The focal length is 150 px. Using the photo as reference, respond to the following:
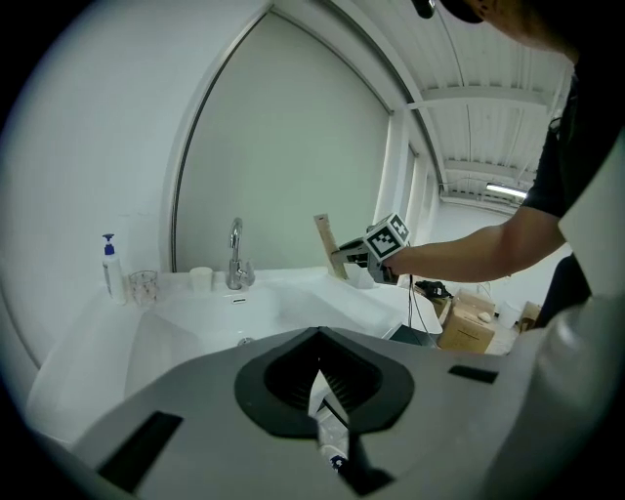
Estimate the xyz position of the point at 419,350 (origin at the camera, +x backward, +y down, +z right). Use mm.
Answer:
(-61, 53, 57)

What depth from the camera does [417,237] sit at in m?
2.62

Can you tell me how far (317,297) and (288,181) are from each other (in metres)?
0.63

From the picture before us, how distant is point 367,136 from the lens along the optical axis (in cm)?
108.8

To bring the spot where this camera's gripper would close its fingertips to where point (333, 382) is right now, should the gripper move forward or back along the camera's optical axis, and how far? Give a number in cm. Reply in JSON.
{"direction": "back", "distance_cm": 3.0}

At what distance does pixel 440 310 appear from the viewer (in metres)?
1.42

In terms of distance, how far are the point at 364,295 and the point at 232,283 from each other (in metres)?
0.56

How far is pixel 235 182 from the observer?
603 mm

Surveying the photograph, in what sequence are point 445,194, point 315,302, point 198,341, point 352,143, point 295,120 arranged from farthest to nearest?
point 445,194 → point 352,143 → point 295,120 → point 315,302 → point 198,341

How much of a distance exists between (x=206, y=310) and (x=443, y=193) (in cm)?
473.8

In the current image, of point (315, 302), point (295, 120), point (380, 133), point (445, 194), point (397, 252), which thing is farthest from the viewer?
point (445, 194)

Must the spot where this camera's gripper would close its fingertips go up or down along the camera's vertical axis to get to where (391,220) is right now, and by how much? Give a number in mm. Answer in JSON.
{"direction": "up", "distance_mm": 117}

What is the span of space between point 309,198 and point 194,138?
67.6 centimetres

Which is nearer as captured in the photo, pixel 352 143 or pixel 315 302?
pixel 315 302

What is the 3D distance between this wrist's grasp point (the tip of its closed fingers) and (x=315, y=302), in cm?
52.1

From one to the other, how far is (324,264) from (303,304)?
534 mm

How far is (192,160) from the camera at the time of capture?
0.46 metres

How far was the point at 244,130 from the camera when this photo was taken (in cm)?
54.5

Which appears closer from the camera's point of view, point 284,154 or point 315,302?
point 315,302

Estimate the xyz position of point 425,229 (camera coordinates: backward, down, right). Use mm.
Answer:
(-2506, -433, 2196)

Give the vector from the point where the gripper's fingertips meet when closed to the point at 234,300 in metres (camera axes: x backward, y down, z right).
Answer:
(-0.349, 0.113, -0.280)

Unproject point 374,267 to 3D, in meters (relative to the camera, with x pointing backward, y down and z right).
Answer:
(-0.320, 0.035, 0.137)

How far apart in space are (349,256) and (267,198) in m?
0.56

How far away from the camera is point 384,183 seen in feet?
4.49

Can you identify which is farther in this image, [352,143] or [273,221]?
[352,143]

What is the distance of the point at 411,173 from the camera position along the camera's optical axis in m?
1.89

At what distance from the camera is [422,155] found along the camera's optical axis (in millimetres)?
1809
